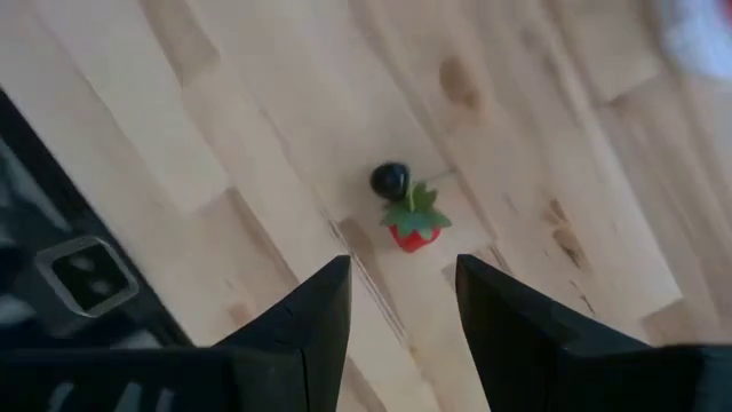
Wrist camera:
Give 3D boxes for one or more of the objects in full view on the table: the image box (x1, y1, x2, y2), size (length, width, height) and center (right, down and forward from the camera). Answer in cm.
1. red toy strawberry: [381, 183, 452, 253]; [3.8, 3.5, 2.3]; [3.2, 0.8, 23.6] cm
2. black round object: [371, 163, 411, 203]; [2.3, 2.3, 1.6]; [1.6, -1.5, 23.6] cm

